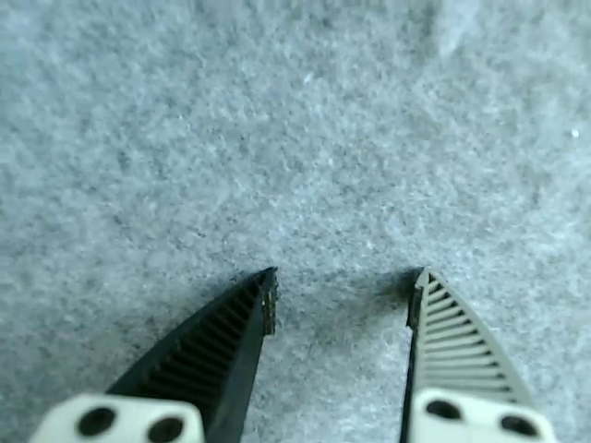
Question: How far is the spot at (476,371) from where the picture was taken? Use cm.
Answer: Around 8.6 cm.

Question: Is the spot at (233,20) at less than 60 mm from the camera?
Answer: No.

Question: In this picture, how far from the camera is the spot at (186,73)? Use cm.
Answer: Around 11.9 cm.

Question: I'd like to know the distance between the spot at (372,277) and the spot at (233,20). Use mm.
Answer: Around 91 mm.

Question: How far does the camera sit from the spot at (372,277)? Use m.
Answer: Around 0.144 m.

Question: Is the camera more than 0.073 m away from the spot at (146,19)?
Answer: Yes.

